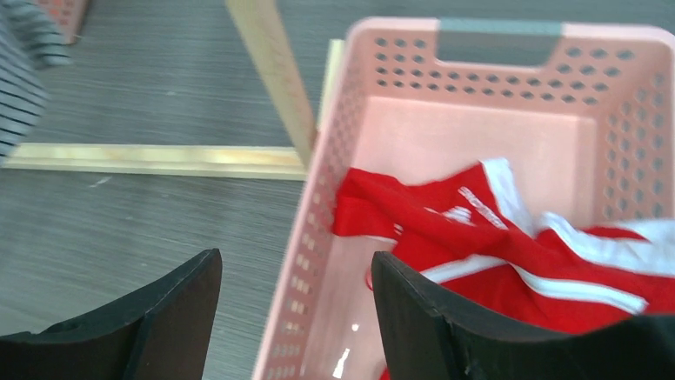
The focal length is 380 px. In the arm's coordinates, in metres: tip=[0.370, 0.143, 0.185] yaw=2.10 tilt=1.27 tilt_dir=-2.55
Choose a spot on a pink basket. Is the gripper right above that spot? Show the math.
Pink basket: pixel (571, 115)
Where the gripper would land: (343, 314)
Error right in the image ≈ 0.198 m
Error up in the image ≈ 0.152 m
Image right, in the arm's axes = (cos(yaw), sin(yaw)) = (cos(2.10), sin(2.10)) = (-0.505, 0.863)
Image up, in the arm's axes = (-sin(yaw), cos(yaw)) = (-0.863, -0.505)
Move = error right * image right + error up * image up = 0.198 * (-0.505, 0.863) + 0.152 * (-0.863, -0.505) = (-0.231, 0.094) m
Goal = tip + move = (0.370, 0.143) + (-0.231, 0.094) = (0.139, 0.237) m
Length of the move = sqrt((-0.231)^2 + 0.094^2) = 0.249 m
Lined up (within 0.02 m)? 0.249 >= 0.02, so no
